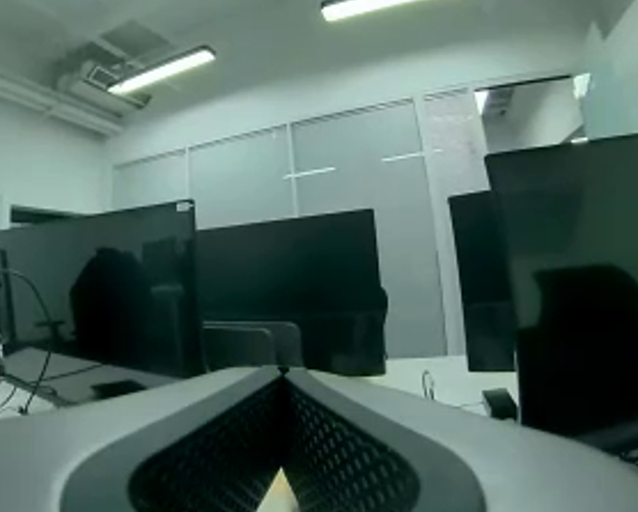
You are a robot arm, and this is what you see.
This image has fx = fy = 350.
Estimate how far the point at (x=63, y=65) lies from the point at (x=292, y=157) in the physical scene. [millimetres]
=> 2799mm
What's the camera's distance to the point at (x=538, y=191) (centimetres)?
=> 35.8cm
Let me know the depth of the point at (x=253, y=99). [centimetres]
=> 301.2cm
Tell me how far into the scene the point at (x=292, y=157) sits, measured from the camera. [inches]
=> 115.5in
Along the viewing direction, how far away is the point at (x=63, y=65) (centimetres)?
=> 283.8cm
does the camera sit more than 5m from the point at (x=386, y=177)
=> no
